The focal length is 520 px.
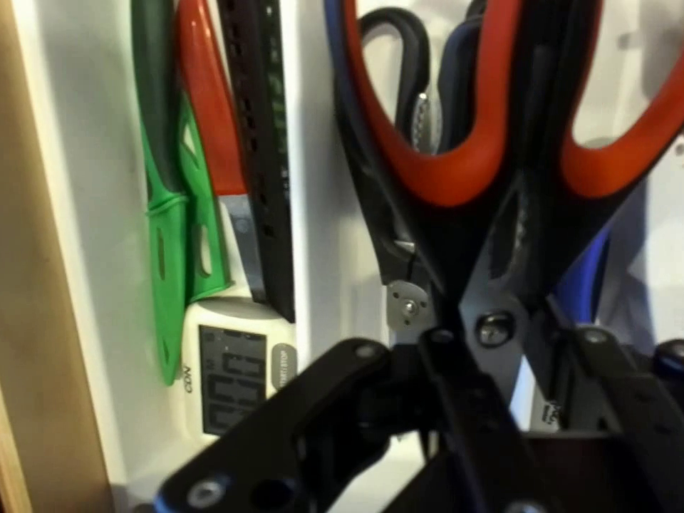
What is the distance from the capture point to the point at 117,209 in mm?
237

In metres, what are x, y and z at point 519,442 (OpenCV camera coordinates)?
(0.029, 0.030, 0.082)

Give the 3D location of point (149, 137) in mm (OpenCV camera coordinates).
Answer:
(-81, -51, 230)

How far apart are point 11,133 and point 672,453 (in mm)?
220

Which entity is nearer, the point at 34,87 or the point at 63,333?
the point at 34,87

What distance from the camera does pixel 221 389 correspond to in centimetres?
26.6

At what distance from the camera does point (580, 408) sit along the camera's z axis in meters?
0.11

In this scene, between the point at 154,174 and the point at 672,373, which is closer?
the point at 672,373

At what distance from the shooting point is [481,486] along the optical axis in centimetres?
7.1

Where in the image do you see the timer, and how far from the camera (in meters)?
[231, 370], 0.261 meters

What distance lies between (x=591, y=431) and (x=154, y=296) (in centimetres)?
21.6

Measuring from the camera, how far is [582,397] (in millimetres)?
107

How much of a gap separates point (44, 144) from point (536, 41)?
0.603ft

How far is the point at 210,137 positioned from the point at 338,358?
148 mm

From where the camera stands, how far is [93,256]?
229 millimetres

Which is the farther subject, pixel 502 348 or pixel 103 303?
pixel 103 303

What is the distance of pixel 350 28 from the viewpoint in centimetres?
10.5

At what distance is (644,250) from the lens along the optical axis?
187mm
